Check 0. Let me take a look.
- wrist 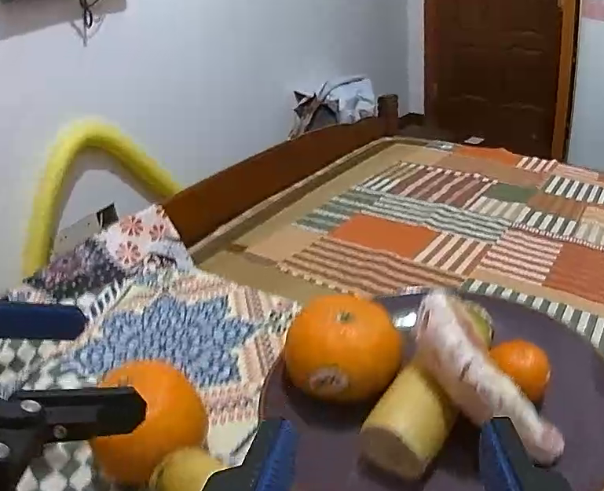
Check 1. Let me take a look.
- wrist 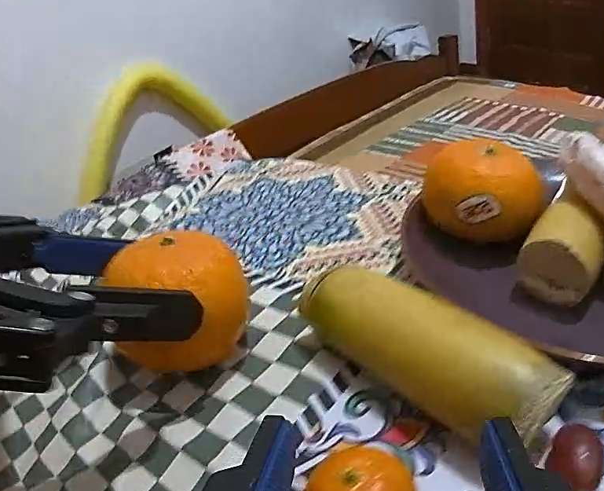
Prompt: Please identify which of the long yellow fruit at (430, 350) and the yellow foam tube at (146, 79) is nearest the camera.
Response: That would be the long yellow fruit.

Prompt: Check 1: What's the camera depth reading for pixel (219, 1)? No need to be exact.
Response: Maybe 1410 mm.

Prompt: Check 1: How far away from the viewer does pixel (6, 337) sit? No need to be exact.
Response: Maybe 108 mm.

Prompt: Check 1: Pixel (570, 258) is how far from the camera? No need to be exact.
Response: Looks like 177 mm.

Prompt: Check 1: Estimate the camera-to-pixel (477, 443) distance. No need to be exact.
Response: 142 mm, roughly.

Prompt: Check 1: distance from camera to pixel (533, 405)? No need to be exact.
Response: It's roughly 126 mm from the lens.

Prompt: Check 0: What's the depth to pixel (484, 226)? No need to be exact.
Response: About 856 mm.

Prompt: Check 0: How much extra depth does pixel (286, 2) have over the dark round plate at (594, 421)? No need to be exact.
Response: Around 1617 mm deeper.

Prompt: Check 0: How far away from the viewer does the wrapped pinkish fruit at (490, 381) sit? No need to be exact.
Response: About 191 mm from the camera.

